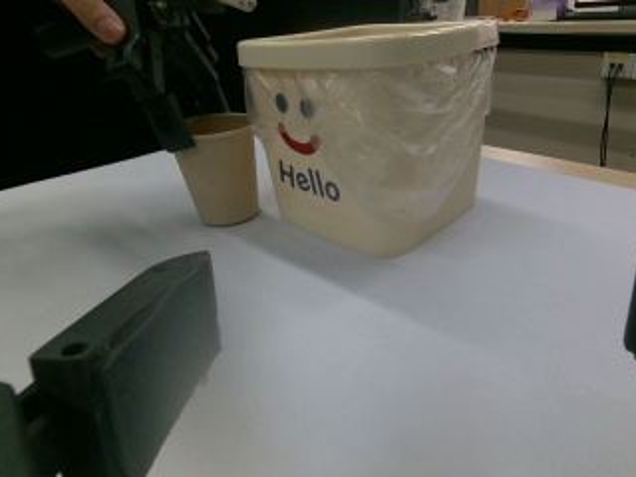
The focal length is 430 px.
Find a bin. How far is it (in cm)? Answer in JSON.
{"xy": [368, 94], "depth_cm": 25.4}
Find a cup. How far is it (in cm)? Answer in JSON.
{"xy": [215, 163], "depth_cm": 33.2}
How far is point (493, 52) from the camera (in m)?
0.33
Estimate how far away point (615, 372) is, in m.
0.21
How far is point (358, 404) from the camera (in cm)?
20.2
